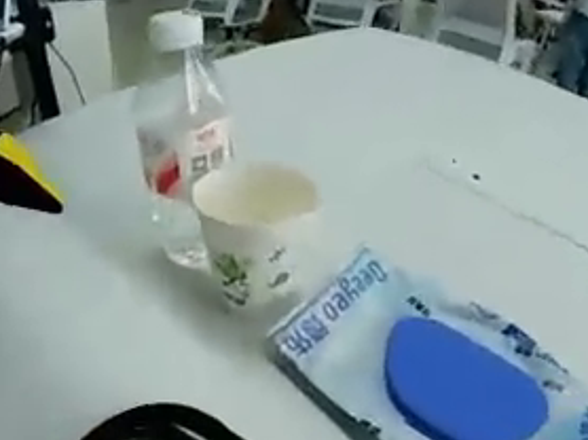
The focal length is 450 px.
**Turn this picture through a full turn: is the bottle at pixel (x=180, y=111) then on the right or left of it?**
Left.

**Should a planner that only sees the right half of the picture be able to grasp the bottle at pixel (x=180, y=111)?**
No.

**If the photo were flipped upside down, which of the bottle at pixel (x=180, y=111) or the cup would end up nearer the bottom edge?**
The bottle.

